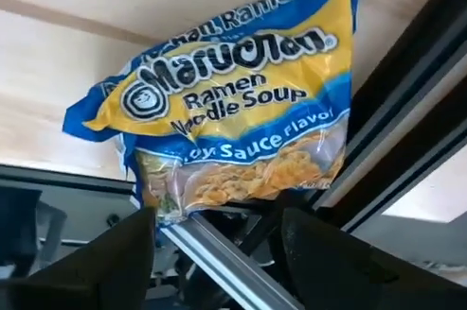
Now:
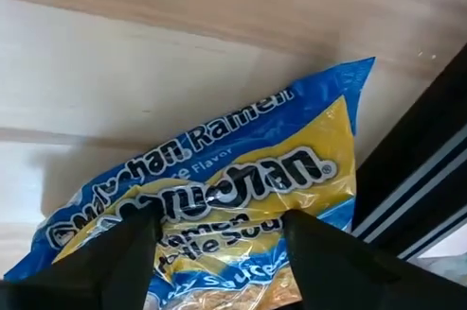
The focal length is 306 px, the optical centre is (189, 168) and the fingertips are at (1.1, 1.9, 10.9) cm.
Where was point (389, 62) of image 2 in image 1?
out of view
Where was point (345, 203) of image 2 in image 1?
[341, 81]
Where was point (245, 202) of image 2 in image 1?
[263, 64]
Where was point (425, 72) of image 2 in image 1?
[404, 14]
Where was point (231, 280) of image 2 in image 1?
[244, 150]
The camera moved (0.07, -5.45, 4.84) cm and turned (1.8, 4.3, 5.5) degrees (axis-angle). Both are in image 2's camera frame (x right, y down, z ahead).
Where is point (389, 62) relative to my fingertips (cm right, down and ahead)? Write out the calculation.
In image 1: out of view, so can't triangulate
Estimated depth ≈ 10.7 cm
Right of the camera = (x − centre x) × depth ÷ focal length = (389 − 189) × 10.7 ÷ 306 = 7.0 cm
Down from the camera = (y − centre y) × depth ÷ focal length = (62 − 168) × 10.7 ÷ 306 = -3.7 cm
From the fingertips = (right, down, depth) − fingertips = (7.0, -3.7, 10.7) − (1.1, 1.9, 10.9) = (5.9, -5.6, -0.2) cm
Is that point where the fingertips would close? no
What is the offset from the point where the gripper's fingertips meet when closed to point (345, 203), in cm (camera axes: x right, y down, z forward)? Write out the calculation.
In image 1: (341, 81)
Lens distortion: small
Without the rotation = (341, 81) rotated by (-1.8, -4.3, -5.5) degrees = (304, 81)
Parallax in y = 81 − 203 = -122 px
Pixels from centre = 81 − 168 = -87 px
Depth = (focal length × move down − pixels from centre × move ahead) ÷ parallax = (306 × (-5.45) − (-87) × 4.84) ÷ (-122) = (-1667.7 − (-421.08)) ÷ (-122) = -1246.62 ÷ (-122) = 10.2 cm
Right of the camera = (x − centre x) × depth ÷ focal length = (345 − 189) × 10.2 ÷ 306 = 5.2 cm
Down from the camera = (y − centre y) × depth ÷ focal length = (203 − 168) × 10.2 ÷ 306 = 1.2 cm
From the fingertips = (right, down, depth) − fingertips = (5.2, 1.2, 10.2) − (1.1, 1.9, 10.9) = (4.1, -0.7, -0.7) cm
Is that point where the fingertips would close? maybe
